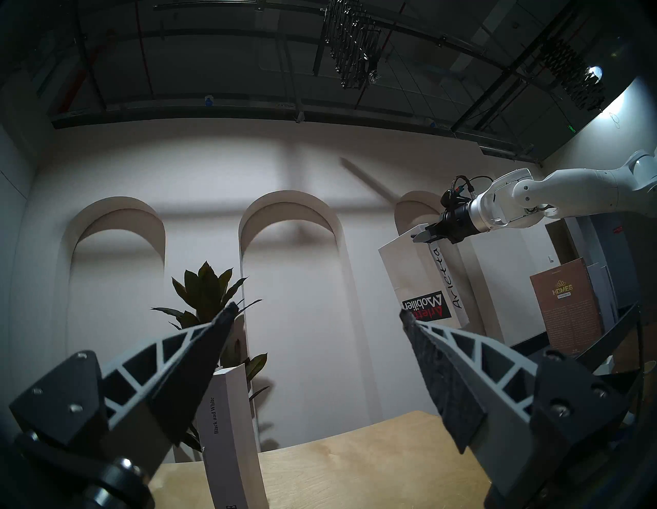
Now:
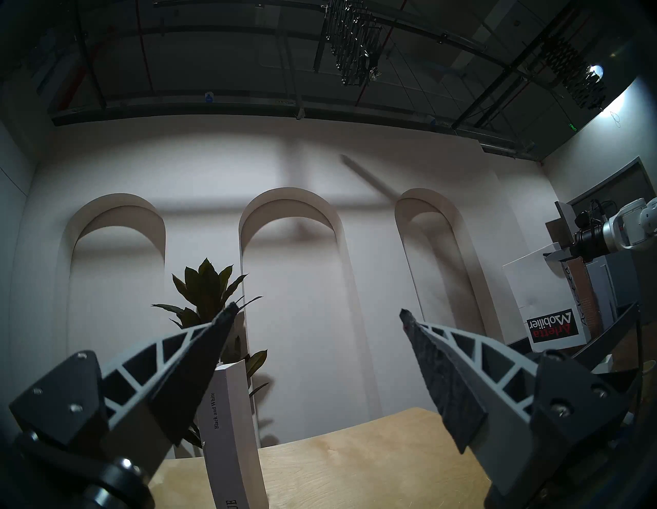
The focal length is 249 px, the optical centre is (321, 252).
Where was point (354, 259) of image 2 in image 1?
[354, 262]
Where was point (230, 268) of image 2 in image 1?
[230, 271]
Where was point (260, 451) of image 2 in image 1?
[260, 455]
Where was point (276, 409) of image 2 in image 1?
[276, 413]
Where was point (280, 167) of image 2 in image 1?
[279, 170]
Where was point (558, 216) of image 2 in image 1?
[557, 218]
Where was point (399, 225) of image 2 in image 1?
[399, 228]
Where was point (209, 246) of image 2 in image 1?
[209, 249]
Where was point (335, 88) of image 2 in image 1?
[334, 91]
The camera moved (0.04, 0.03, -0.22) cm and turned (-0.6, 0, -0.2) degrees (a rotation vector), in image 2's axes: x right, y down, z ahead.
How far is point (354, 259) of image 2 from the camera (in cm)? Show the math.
Match in image 1: (354, 262)
Lens distortion: small
Corrected for the turn = (354, 262) rotated by (0.6, 0, 0.2) degrees = (354, 260)
Disparity in y = 260 - 259 = 1 px, too small to triangulate
Estimated depth ≈ 189.8 cm
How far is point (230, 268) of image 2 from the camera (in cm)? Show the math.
Match in image 1: (230, 271)
Lens distortion: small
Corrected for the turn = (230, 271) rotated by (0.6, 0, 0.2) degrees = (230, 268)
Disparity in x = 230 - 230 = 0 px, too small to triangulate
Estimated depth ≈ 134.7 cm
